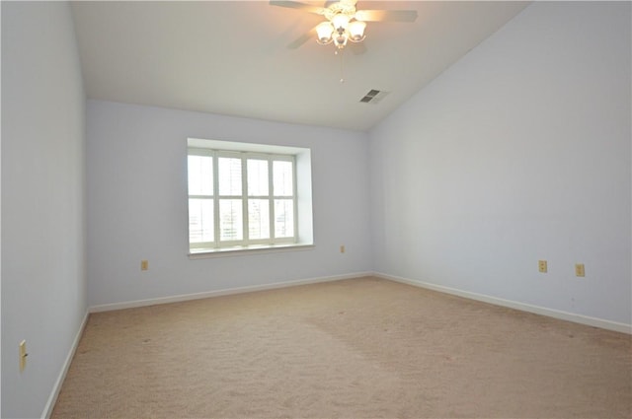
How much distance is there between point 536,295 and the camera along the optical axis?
125 inches

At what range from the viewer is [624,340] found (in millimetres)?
2439

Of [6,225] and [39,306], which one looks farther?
[39,306]

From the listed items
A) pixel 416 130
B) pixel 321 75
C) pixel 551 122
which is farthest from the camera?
pixel 416 130

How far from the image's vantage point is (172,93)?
3.71 m

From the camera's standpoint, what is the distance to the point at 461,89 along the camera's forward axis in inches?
153

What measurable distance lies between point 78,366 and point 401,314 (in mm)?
2584

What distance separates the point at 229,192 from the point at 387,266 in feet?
8.39

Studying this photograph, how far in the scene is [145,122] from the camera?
3.86 metres

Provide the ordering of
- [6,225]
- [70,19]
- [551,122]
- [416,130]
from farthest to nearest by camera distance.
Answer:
[416,130], [551,122], [70,19], [6,225]

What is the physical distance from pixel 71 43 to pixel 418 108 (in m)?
3.74

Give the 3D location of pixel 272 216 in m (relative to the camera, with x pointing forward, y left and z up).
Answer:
(5.04, 0.66, -0.10)

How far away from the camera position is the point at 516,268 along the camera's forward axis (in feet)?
11.0

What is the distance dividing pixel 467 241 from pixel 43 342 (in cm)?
378

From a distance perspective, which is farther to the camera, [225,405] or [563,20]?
[563,20]

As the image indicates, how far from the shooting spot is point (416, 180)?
4.52 meters

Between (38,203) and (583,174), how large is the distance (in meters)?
3.81

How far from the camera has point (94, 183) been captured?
356 cm

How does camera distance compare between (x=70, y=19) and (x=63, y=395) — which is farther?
(x=70, y=19)

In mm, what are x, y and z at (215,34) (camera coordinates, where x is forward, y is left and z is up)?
(3010, 901, 1572)

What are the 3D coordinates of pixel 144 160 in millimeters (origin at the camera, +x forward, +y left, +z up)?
(3830, 1960, 565)

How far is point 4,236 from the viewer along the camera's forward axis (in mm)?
1136

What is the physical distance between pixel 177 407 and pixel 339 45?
8.62 ft
